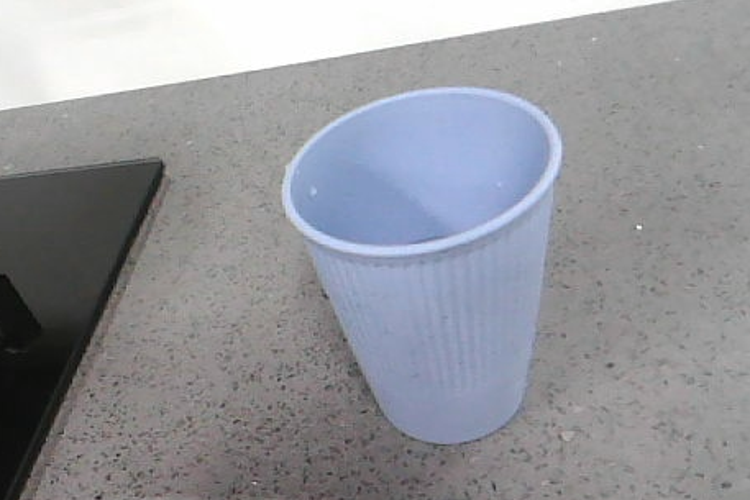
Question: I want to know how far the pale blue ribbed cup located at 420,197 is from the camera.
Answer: Close to 28.7 cm.

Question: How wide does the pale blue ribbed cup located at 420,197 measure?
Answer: I'd estimate 7.2 cm.

